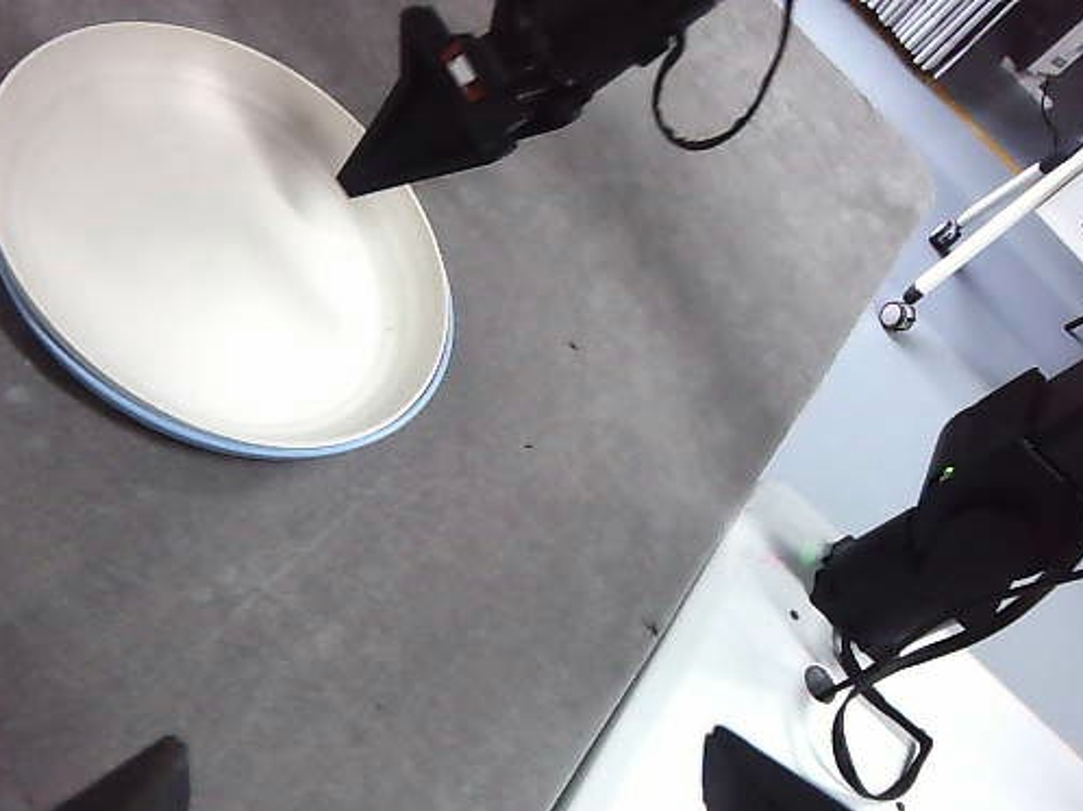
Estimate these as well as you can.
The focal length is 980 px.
The breadth of the white plate is about two hundred nine millimetres.
